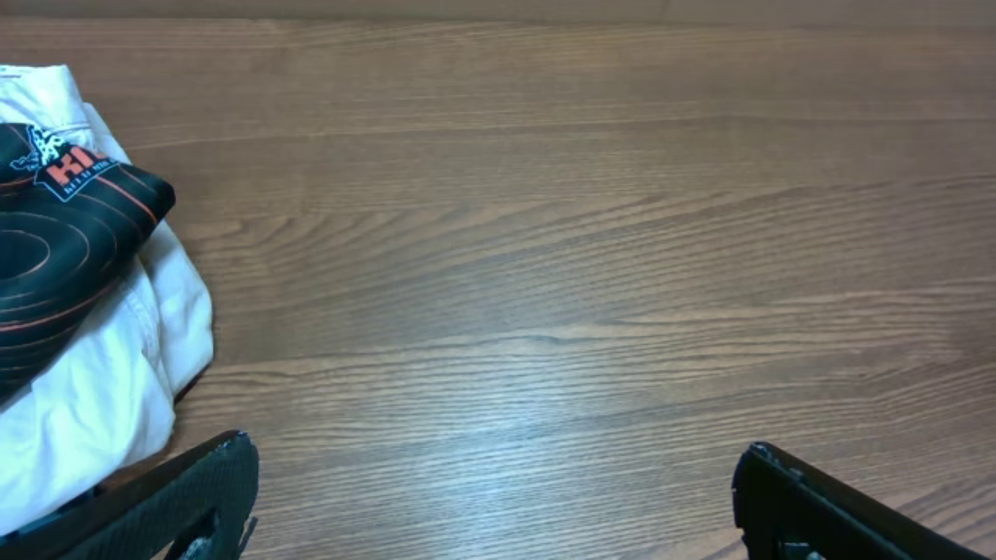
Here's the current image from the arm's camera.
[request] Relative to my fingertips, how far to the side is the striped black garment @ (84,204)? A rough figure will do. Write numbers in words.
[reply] left: twenty-three centimetres
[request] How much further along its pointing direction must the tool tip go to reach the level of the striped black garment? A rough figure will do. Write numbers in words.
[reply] twenty centimetres
